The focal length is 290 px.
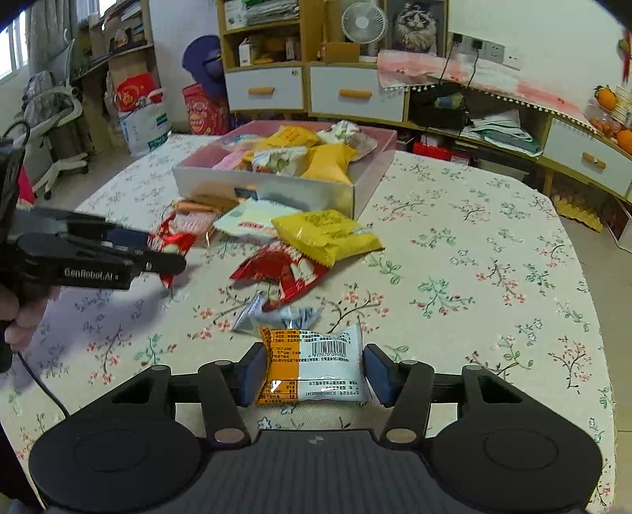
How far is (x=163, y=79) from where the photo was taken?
136.4 centimetres

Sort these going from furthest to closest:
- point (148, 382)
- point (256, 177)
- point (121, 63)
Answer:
1. point (121, 63)
2. point (256, 177)
3. point (148, 382)

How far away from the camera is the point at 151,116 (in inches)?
51.34

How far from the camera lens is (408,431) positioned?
0.189 feet

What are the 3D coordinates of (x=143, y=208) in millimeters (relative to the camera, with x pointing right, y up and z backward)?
(-248, 100, -355)

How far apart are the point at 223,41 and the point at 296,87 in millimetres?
420

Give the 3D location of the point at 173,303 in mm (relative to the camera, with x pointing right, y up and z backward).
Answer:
(-122, -20, -227)

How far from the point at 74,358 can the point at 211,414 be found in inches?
8.92

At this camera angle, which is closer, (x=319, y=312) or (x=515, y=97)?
(x=319, y=312)

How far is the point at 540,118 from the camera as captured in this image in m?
0.710

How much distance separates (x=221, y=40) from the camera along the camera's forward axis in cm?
89.3

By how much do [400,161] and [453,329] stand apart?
0.977 feet

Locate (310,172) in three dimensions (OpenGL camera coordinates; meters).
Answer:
(-0.007, 0.112, -0.294)

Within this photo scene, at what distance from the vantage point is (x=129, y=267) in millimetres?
157

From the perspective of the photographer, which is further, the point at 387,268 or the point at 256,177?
the point at 256,177

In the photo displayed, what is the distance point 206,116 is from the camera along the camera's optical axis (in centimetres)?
123.6

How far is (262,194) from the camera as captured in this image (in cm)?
30.1

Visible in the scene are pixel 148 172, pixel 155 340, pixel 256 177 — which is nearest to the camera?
pixel 155 340

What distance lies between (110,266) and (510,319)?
0.295 metres

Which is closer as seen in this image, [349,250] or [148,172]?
[349,250]

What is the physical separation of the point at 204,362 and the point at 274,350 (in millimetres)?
79

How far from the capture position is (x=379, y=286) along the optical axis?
236 mm

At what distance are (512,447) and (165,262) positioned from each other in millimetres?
216
